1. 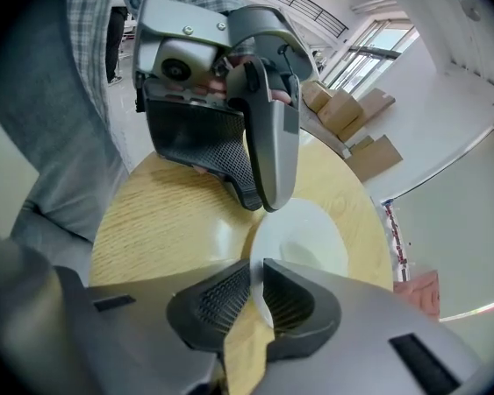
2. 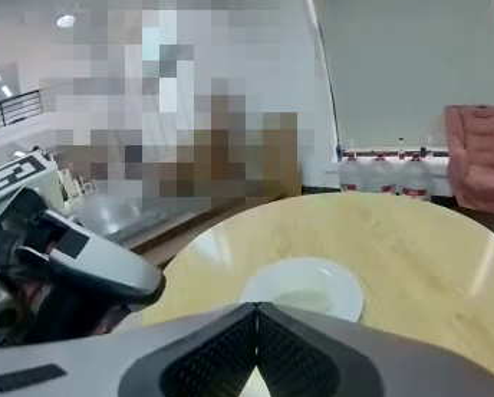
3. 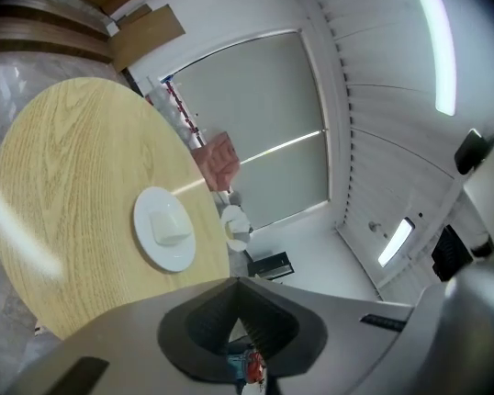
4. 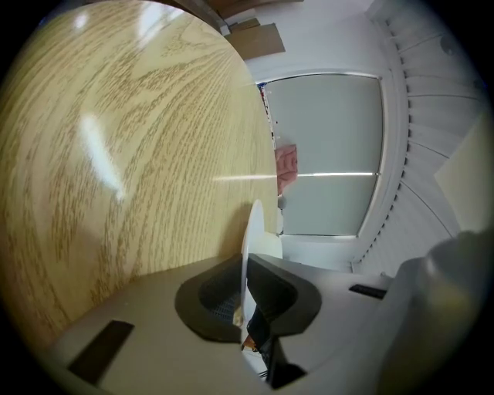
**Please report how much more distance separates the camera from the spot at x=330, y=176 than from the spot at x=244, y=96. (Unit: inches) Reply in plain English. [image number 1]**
That's about 5.9 inches.

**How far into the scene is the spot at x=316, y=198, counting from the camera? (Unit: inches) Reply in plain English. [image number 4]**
Depth: 80.5 inches.

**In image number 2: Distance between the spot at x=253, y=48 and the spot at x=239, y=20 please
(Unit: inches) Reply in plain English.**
Roughly 17.0 inches.

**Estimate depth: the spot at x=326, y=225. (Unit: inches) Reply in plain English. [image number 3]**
I'd say 123.9 inches.

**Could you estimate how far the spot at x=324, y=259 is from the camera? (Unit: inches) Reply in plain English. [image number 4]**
Roughly 100.1 inches.

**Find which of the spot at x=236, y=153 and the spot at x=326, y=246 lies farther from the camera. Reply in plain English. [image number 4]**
The spot at x=326, y=246.

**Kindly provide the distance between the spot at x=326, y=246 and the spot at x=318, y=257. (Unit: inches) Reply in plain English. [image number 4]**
About 18.0 inches apart.

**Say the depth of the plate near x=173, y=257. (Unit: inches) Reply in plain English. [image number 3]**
7.5 inches from the camera.

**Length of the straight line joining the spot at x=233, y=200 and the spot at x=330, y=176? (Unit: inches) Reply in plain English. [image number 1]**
That's roughly 8.0 inches.

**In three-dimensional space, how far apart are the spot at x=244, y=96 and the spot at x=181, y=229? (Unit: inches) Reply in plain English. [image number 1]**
I get 4.0 inches.

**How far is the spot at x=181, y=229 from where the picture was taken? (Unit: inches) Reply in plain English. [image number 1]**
That's 3.7 inches.

